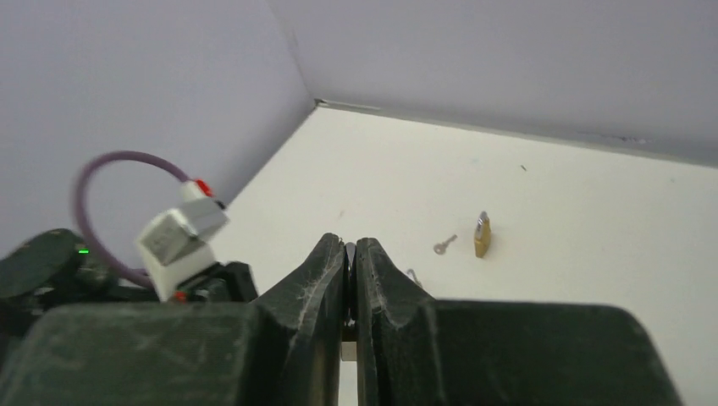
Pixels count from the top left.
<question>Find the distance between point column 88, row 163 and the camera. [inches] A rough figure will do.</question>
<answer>Roughly 23 in.</answer>
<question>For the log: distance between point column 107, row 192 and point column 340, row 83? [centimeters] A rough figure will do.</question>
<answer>Roughly 53 cm.</answer>
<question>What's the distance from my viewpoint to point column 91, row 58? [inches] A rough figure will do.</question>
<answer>Roughly 22 in.</answer>
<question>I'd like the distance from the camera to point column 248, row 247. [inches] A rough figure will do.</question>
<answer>Roughly 27 in.</answer>
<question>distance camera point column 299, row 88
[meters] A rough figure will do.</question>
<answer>Roughly 0.93 m.</answer>
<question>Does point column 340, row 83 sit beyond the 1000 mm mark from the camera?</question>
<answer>No.</answer>
